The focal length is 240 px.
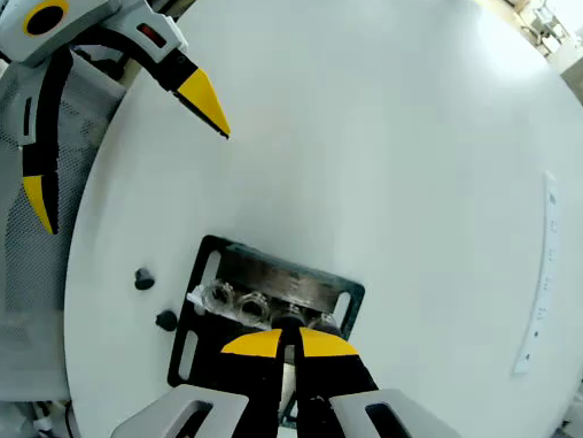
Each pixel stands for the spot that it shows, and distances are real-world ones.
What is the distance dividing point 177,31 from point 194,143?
0.358 feet

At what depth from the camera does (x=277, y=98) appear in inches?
8.26

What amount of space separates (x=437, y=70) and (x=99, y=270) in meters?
0.446

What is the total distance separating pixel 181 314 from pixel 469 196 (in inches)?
11.63

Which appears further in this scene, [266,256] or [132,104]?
[132,104]

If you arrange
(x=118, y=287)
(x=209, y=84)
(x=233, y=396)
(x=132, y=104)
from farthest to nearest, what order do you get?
(x=132, y=104) → (x=118, y=287) → (x=209, y=84) → (x=233, y=396)

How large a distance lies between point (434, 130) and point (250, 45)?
219mm

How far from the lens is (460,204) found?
0.200m

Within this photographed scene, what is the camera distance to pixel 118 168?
0.653 feet

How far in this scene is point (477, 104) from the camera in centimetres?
21.8

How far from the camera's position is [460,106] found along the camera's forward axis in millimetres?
216

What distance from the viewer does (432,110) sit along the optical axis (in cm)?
21.3

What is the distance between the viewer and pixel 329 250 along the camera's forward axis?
193mm

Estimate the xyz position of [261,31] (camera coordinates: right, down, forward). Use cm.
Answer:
(-3.4, -21.9, 22.3)

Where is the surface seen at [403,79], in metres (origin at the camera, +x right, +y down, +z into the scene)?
(0.125, -0.152, 0.217)

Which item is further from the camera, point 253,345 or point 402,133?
point 402,133

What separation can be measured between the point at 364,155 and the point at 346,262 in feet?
0.307

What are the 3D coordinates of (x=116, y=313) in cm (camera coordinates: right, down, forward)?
(-17.0, 9.3, 18.1)

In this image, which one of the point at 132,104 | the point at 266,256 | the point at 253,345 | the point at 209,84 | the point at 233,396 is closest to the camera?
the point at 233,396

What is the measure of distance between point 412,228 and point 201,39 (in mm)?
311

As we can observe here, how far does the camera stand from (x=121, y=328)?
17.9 centimetres

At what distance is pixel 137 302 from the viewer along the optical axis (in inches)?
7.20

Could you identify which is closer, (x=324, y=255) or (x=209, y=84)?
(x=209, y=84)
